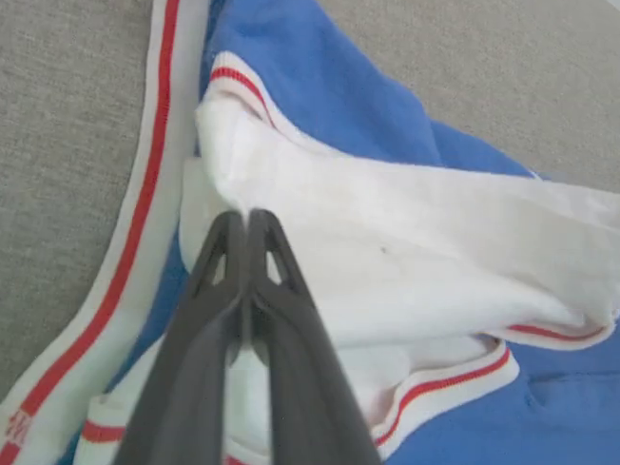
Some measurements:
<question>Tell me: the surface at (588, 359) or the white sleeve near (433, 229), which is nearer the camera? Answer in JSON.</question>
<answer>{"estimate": "white sleeve near (433, 229)"}</answer>
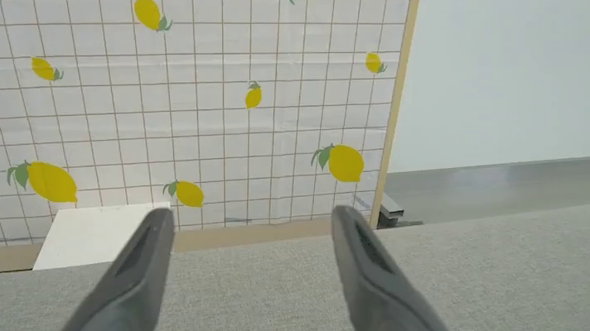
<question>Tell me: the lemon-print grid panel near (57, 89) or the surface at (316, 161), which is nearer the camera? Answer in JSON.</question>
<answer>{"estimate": "lemon-print grid panel near (57, 89)"}</answer>
